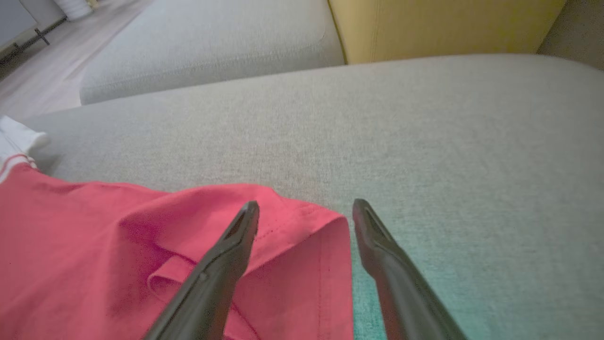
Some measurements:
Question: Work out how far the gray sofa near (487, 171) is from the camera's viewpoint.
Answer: 6.2 inches

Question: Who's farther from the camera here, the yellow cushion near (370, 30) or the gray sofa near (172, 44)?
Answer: The gray sofa

